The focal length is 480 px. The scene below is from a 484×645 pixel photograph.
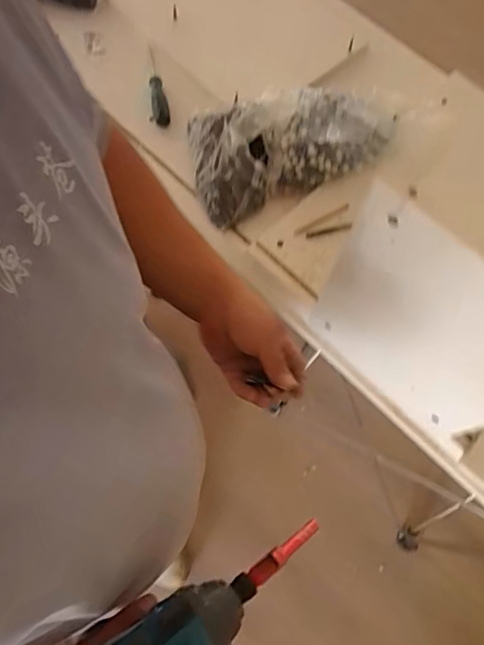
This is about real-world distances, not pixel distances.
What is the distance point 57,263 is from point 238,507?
1316 millimetres

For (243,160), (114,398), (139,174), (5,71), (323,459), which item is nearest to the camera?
(5,71)

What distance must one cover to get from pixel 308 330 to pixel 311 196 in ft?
0.78

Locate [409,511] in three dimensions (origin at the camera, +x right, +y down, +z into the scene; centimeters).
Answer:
(47.1, 53.1, 135.8)

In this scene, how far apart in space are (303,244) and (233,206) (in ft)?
0.44

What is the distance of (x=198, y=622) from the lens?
0.35 m

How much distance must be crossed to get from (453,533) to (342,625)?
0.40m

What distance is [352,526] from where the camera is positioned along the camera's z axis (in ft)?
4.56

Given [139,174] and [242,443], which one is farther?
[242,443]

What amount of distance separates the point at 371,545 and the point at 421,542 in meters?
0.14

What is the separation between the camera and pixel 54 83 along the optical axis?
0.883 feet

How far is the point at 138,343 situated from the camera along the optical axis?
0.35 meters

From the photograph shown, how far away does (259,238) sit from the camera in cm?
81.6

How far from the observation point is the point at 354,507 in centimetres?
139.7

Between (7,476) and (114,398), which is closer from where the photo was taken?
(7,476)

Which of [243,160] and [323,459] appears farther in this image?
[323,459]

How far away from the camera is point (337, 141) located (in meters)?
0.82

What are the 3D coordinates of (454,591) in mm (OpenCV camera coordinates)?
(583, 740, 1328)

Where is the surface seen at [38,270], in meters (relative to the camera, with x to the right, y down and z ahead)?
(-0.107, -0.027, 0.254)

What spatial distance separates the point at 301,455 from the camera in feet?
4.78

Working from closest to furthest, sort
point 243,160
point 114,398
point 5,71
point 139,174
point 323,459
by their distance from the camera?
point 5,71 < point 114,398 < point 139,174 < point 243,160 < point 323,459

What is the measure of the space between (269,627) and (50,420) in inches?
52.57

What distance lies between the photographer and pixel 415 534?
4.347 feet
